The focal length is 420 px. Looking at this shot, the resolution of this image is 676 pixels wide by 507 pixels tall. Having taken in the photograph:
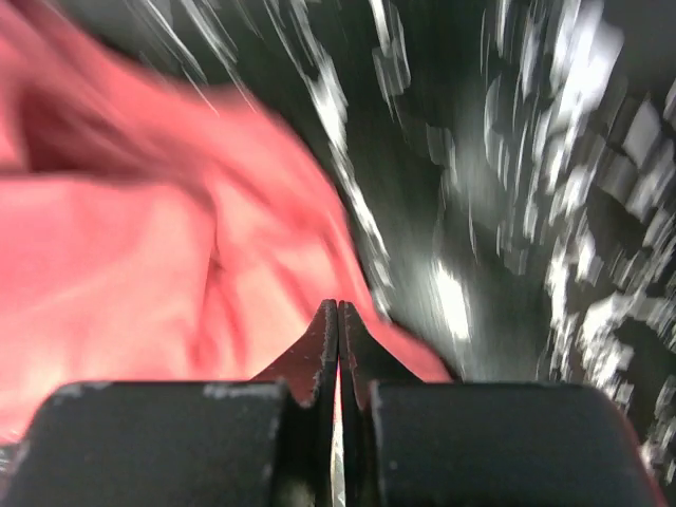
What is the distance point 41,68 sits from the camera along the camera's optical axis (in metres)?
0.24

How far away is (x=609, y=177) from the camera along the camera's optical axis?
0.22 metres

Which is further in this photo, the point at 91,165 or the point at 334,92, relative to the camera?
the point at 91,165

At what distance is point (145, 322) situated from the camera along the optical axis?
0.26 meters

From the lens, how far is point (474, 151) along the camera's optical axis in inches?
8.82

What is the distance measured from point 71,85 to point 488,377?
0.31 m

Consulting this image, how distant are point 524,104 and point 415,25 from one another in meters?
0.07

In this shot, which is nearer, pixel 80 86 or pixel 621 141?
pixel 621 141

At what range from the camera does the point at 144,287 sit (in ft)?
0.83

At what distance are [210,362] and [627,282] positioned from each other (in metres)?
0.26

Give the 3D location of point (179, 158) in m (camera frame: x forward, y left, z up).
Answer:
(0.245, 0.097, 0.059)

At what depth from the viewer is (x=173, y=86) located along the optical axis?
0.782ft

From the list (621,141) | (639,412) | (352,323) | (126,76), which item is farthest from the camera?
(639,412)

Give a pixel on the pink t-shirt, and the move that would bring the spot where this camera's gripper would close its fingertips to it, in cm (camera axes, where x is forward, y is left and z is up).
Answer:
(137,285), offset (10.2, 12.3, 0.2)

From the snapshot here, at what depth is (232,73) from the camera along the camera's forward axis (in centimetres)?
23.1

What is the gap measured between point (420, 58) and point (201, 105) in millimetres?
125

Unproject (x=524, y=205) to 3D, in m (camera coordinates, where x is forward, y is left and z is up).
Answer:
(0.229, -0.101, 0.029)

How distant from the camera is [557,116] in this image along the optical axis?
21.2cm
